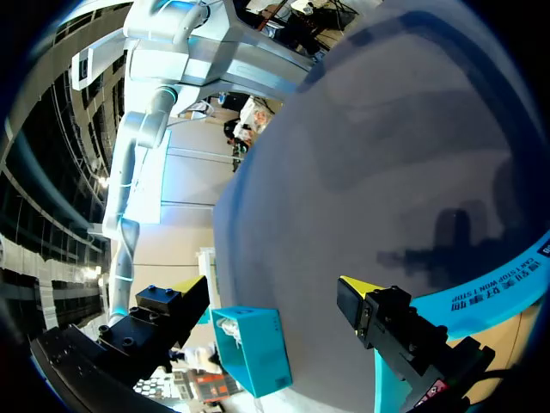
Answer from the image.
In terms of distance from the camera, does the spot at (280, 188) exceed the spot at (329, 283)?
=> Yep
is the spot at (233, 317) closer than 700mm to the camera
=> Yep
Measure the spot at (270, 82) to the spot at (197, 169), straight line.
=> 2082mm
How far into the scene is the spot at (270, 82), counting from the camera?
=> 707mm
